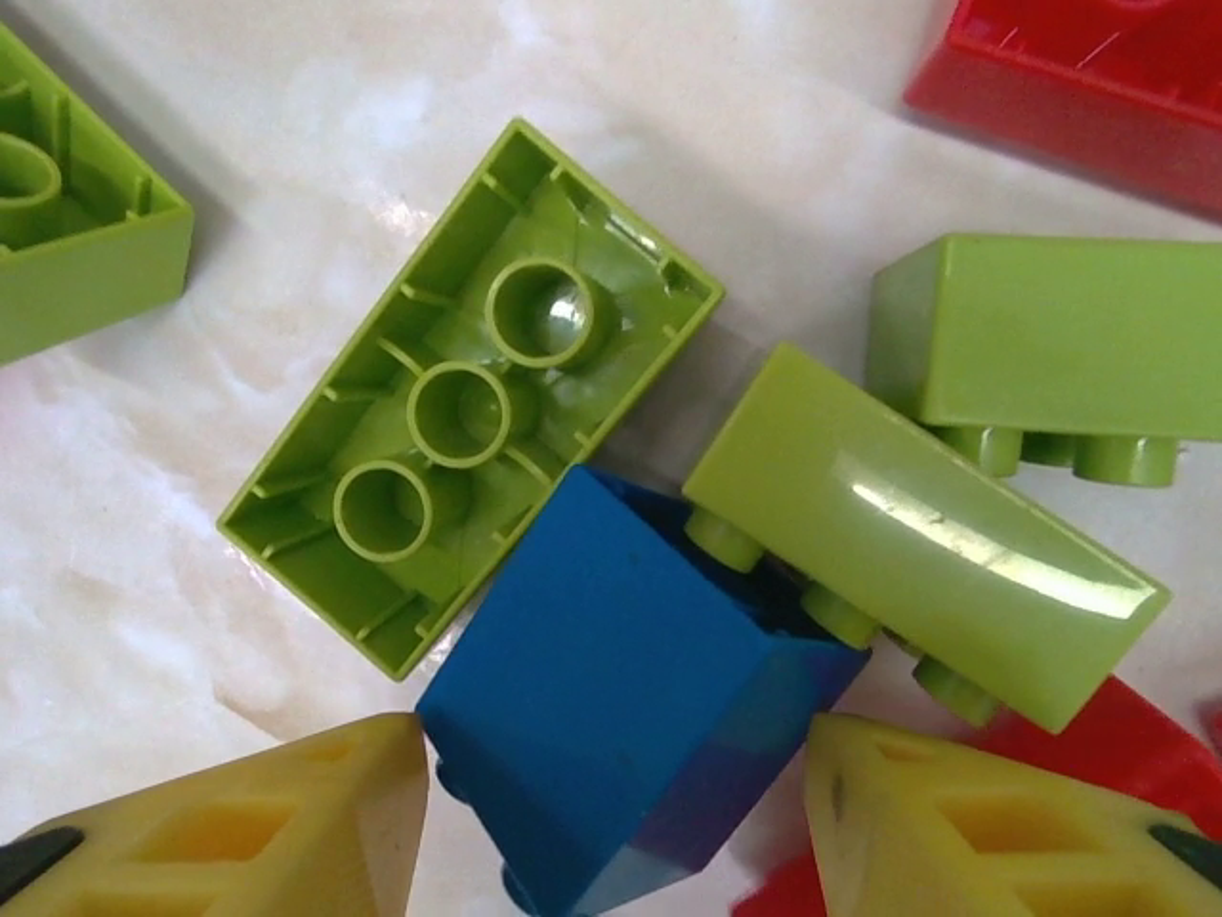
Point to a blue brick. <611, 698>
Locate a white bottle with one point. not found
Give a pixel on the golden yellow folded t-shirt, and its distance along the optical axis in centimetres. no golden yellow folded t-shirt in view
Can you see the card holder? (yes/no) no
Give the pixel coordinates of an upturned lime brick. <468, 392>
